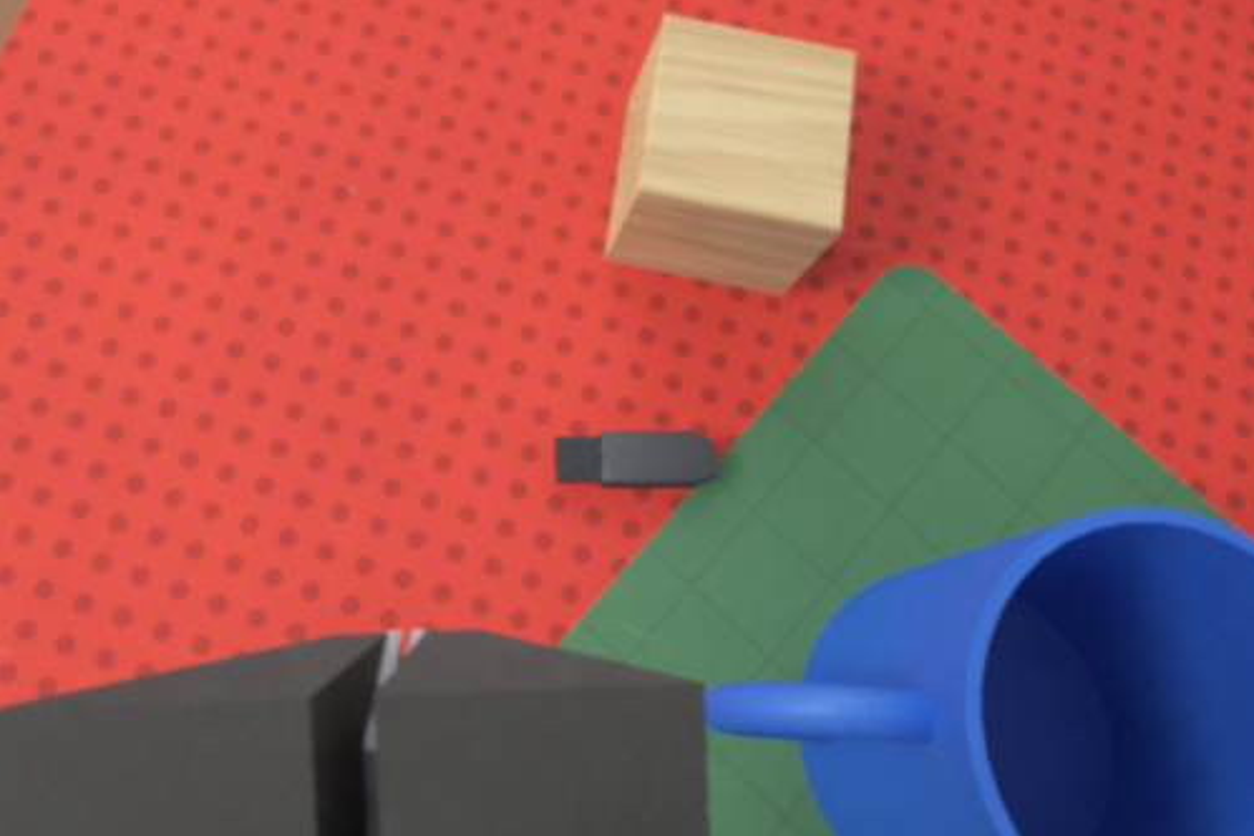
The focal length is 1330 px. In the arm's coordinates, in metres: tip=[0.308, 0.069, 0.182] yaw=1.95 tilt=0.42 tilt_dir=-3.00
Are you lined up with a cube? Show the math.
Cube: at (734, 157)
Where the gripper would land: (382, 722)
Gap right in the picture ≈ 0.089 m
Gap up in the picture ≈ 0.131 m
Picture right, in the arm's axes = (cos(yaw), sin(yaw)) = (cos(1.95), sin(1.95)) = (-0.370, 0.929)
Picture up, in the arm's axes = (-sin(yaw), cos(yaw)) = (-0.929, -0.370)
Move = gap right × picture right + gap up × picture up = 0.089 × (-0.370, 0.929) + 0.131 × (-0.929, -0.370) = (-0.155, 0.034) m
New position = tip + move = (0.308, 0.069) + (-0.155, 0.034) = (0.153, 0.103) m
Length of the move = √((-0.155)² + 0.034²) = 0.159 m
Lined up (within 0.02 m)? 0.159 ≥ 0.02, so no
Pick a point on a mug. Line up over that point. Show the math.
Mug: at (1076, 691)
Where the gripper would land: (382, 722)
Gap right in the picture ≈ 0.178 m
Gap up in the picture ≈ 0.002 m
Picture right, in the arm's axes = (cos(yaw), sin(yaw)) = (cos(1.95), sin(1.95)) = (-0.370, 0.929)
Picture up, in the arm's axes = (-sin(yaw), cos(yaw)) = (-0.929, -0.370)
Move = gap right × picture right + gap up × picture up = 0.178 × (-0.370, 0.929) + 0.002 × (-0.929, -0.370) = (-0.068, 0.165) m
New position = tip + move = (0.308, 0.069) + (-0.068, 0.165) = (0.240, 0.234) m
Length of the move = √((-0.068)² + 0.165²) = 0.178 m
Lined up to begin with (within 0.02 m)? 0.178 ≥ 0.02, so no
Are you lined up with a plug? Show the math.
Plug: at (635, 459)
Where the gripper would land: (382, 722)
Gap right in the picture ≈ 0.067 m
Gap up in the picture ≈ 0.063 m
Picture right, in the arm's axes = (cos(yaw), sin(yaw)) = (cos(1.95), sin(1.95)) = (-0.370, 0.929)
Picture up, in the arm's axes = (-sin(yaw), cos(yaw)) = (-0.929, -0.370)
Move = gap right × picture right + gap up × picture up = 0.067 × (-0.370, 0.929) + 0.063 × (-0.929, -0.370) = (-0.083, 0.039) m
New position = tip + move = (0.308, 0.069) + (-0.083, 0.039) = (0.225, 0.108) m
Length of the move = √((-0.083)² + 0.039²) = 0.092 m
Lined up (within 0.02 m)? 0.092 ≥ 0.02, so no
